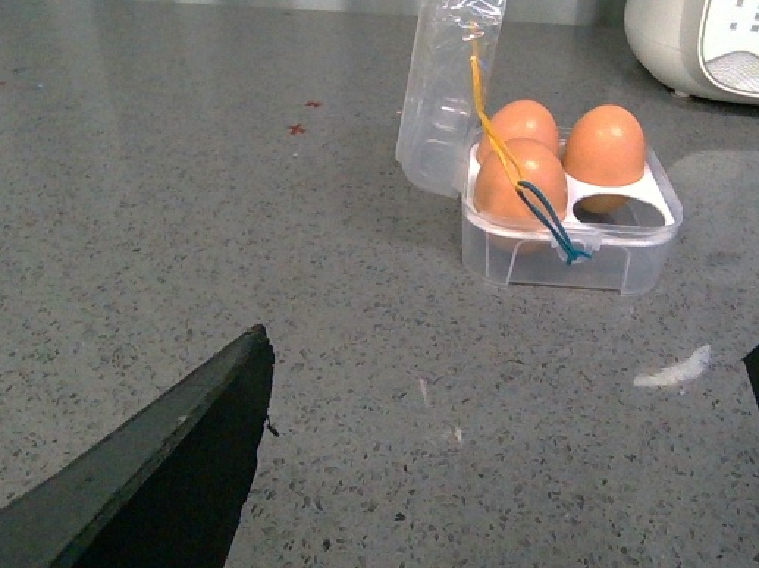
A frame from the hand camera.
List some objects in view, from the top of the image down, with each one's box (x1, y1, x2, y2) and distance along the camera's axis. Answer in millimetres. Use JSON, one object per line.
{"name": "brown egg", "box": [476, 98, 559, 164], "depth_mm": 289}
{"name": "brown egg", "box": [562, 104, 646, 213], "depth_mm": 290}
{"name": "brown egg", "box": [474, 138, 568, 230], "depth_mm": 257}
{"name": "clear plastic egg container", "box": [462, 141, 683, 295], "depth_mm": 253}

